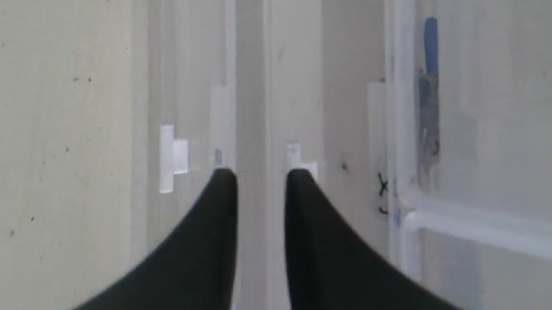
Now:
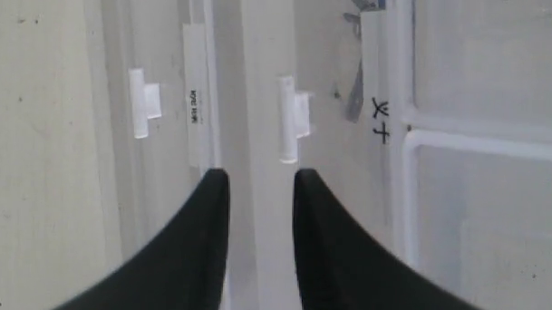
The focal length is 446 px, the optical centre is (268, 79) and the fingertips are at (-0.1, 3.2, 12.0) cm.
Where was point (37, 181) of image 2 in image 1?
[74, 227]
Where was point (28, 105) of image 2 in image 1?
[73, 155]
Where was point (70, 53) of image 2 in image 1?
[116, 109]
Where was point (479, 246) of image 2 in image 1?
out of view
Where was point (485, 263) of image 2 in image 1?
out of view
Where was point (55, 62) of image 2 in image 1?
[102, 117]
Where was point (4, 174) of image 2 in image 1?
[44, 218]
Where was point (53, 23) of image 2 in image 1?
[105, 81]
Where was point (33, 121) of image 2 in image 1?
[76, 170]
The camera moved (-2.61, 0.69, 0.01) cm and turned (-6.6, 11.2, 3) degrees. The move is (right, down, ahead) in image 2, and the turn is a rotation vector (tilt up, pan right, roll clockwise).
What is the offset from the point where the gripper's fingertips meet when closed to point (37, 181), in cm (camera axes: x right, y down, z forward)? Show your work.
Same point in image 1: (74, 227)
Lens distortion: small
Without the rotation = (74, 227) rotated by (6.6, -11.2, -3) degrees = (-24, 198)
Parallax in x = -24 - 37 = -61 px
Pixels from centre = -24 - 268 = -292 px
Depth = (focal length · move right - pixels from centre · move ahead) / parallax = (446 · (-2.61) - (-292) · 0.01) / (-61) = (-1164.06 - (-2.92)) / (-61) = -1161.14 / (-61) = 19.0 cm
Right of the camera = (x - centre x) · depth / focal length = (37 - 268) · 19.0 / 446 = -9.8 cm
Down from the camera = (y - centre y) · depth / focal length = (181 - 79) · 19.0 / 446 = 4.3 cm
Offset = (right, down, depth) - fingertips = (-9.8, 4.3, 19.0) - (-0.1, 3.2, 12.0) = (-9.7, 1.1, 7.0) cm
Between the fingers? no
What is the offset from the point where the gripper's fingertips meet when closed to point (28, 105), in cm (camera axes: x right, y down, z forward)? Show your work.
Same point in image 1: (73, 155)
Lens distortion: small
Without the rotation = (73, 155) rotated by (6.6, -11.2, -3) degrees = (-34, 122)
Parallax in x = -34 - 28 = -62 px
Pixels from centre = -34 - 268 = -302 px
Depth = (focal length · move right - pixels from centre · move ahead) / parallax = (446 · (-2.61) - (-302) · 0.01) / (-62) = (-1164.06 - (-3.02)) / (-62) = -1161.04 / (-62) = 18.7 cm
Right of the camera = (x - centre x) · depth / focal length = (28 - 268) · 18.7 / 446 = -10.1 cm
Down from the camera = (y - centre y) · depth / focal length = (105 - 79) · 18.7 / 446 = 1.1 cm
Offset = (right, down, depth) - fingertips = (-10.1, 1.1, 18.7) - (-0.1, 3.2, 12.0) = (-10.0, -2.1, 6.7) cm
Between the fingers? no
